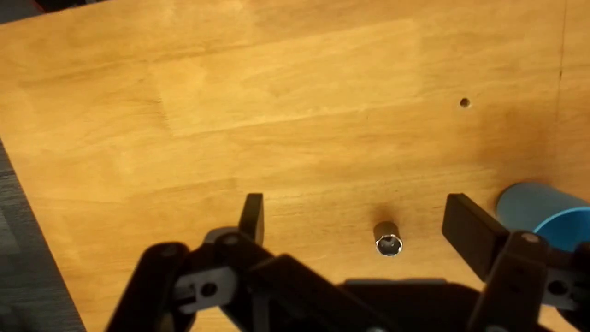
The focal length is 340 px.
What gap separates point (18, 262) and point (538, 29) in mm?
2086

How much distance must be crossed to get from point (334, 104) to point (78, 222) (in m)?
0.360

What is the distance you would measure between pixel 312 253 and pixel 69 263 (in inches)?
13.25

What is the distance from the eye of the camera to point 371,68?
1.057ft

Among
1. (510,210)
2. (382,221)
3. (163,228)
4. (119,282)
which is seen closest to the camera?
(510,210)

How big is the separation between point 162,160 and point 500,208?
1.189ft

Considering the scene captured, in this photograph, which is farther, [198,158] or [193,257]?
[198,158]

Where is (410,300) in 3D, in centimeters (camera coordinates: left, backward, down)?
(-3.0, -8.9, 3.5)

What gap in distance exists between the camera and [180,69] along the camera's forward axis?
35.1 cm

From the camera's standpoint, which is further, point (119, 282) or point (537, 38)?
point (119, 282)

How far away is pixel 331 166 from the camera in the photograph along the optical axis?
35.9 centimetres

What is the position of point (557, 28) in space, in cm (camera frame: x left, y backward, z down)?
(-22.3, -29.0, -11.9)

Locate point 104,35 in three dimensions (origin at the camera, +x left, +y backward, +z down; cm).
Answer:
(19.9, -35.3, -13.8)

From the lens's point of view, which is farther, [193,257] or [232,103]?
[232,103]

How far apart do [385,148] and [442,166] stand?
60mm

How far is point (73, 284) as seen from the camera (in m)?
0.473

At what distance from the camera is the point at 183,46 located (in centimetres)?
34.3

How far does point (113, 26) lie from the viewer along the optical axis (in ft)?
1.141

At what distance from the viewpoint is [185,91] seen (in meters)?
0.358

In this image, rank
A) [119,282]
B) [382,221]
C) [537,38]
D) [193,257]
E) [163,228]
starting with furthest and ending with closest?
1. [119,282]
2. [163,228]
3. [382,221]
4. [537,38]
5. [193,257]

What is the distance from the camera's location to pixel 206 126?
367 millimetres

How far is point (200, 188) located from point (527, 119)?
0.342 m

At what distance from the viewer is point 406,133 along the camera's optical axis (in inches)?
13.26
